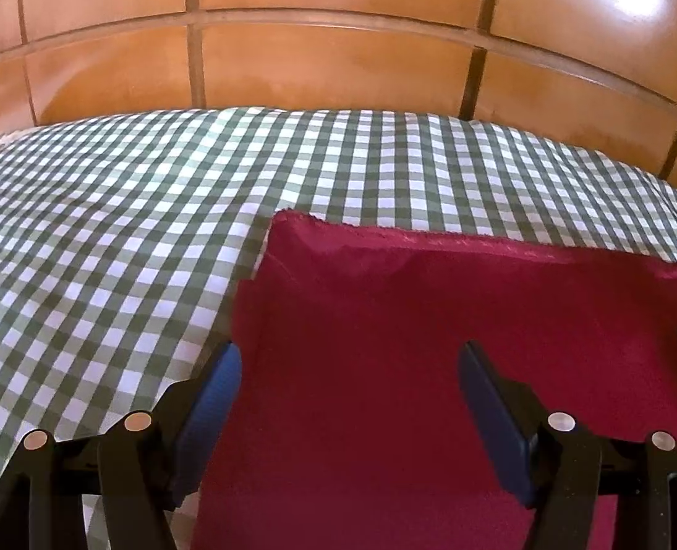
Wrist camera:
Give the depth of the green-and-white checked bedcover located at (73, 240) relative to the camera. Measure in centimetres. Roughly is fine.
28
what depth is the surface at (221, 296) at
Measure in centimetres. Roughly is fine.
26
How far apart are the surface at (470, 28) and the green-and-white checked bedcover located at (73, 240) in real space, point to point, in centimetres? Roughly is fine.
52
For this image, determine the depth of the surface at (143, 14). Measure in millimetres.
402
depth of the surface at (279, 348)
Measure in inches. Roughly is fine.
9
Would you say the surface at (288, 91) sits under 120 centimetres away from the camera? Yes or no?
Yes
